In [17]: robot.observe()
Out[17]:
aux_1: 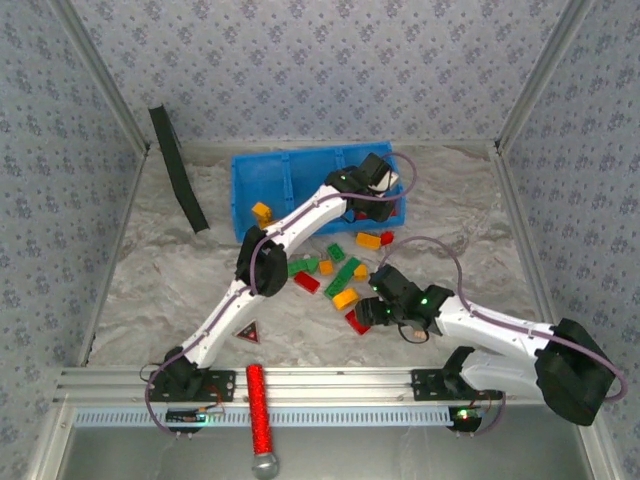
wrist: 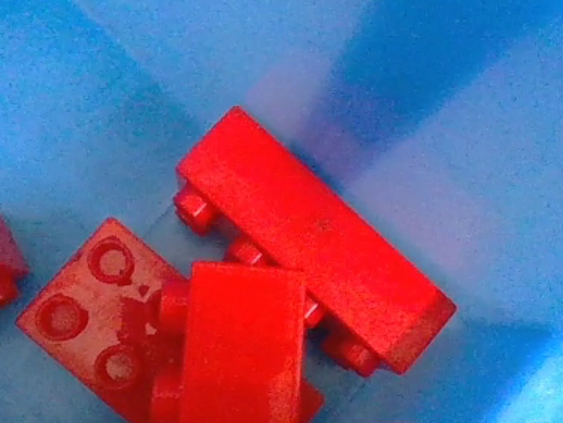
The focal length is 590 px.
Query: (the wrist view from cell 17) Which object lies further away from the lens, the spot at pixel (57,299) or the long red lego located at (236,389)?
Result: The spot at pixel (57,299).
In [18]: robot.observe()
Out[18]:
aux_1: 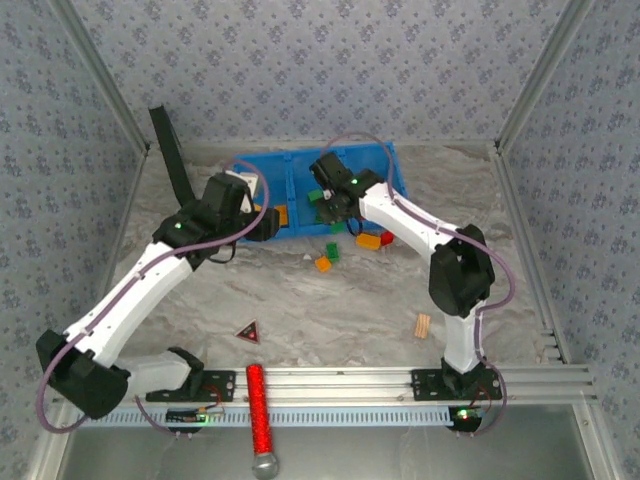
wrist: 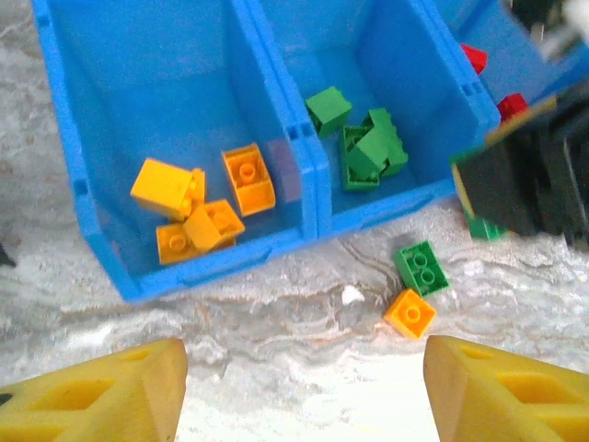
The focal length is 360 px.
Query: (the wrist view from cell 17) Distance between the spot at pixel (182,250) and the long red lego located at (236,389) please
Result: 7 centimetres.
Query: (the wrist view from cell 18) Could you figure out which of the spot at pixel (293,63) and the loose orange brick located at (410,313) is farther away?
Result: The spot at pixel (293,63).
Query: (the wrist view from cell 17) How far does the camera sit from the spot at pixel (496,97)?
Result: 7 centimetres.
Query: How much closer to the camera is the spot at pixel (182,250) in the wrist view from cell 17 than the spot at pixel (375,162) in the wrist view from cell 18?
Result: 18 centimetres.
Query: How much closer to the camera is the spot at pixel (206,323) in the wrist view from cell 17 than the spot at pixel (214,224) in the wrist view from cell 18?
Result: 21 centimetres.
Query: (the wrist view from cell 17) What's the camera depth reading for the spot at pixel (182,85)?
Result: 14 centimetres.
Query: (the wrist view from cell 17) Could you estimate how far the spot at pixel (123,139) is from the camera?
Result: 15 centimetres.
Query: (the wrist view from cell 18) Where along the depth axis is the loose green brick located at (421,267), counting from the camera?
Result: 33 centimetres.
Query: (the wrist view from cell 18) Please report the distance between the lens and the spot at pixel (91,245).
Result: 22 centimetres.
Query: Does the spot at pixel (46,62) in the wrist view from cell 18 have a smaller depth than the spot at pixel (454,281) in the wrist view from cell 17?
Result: No.
